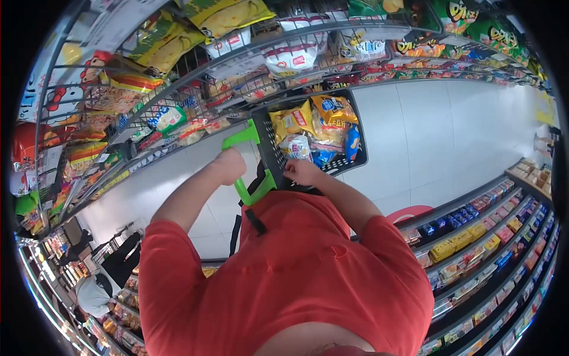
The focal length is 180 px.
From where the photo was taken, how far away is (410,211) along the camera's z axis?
1398mm

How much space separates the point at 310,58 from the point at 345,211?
41.2 centimetres

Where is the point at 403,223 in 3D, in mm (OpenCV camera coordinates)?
(1036, 383, 1380)

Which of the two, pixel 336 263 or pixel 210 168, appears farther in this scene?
pixel 210 168

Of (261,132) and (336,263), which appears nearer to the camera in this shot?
(336,263)

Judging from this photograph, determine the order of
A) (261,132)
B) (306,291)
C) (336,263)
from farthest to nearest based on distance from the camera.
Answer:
1. (261,132)
2. (336,263)
3. (306,291)

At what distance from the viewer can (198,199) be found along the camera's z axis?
13.50 inches

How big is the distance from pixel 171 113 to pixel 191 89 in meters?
0.17

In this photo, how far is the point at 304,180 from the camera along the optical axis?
21.19 inches

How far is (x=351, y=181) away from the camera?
4.319 ft

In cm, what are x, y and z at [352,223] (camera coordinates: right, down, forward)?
(15.8, 10.4, 42.6)

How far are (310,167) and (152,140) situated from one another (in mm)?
751

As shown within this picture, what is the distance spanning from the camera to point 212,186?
383mm

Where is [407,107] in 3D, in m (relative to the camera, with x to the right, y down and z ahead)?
(0.922, -0.577, 1.115)

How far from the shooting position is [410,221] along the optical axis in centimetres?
137.6

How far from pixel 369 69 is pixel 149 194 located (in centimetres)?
210.7

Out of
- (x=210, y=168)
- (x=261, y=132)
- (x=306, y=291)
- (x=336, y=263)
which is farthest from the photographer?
(x=261, y=132)

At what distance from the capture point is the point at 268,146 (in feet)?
2.49

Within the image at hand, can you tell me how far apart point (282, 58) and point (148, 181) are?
1.69m

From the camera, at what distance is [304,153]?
2.759 ft

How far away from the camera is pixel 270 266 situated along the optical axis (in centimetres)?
25.5

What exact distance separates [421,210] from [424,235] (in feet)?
0.84
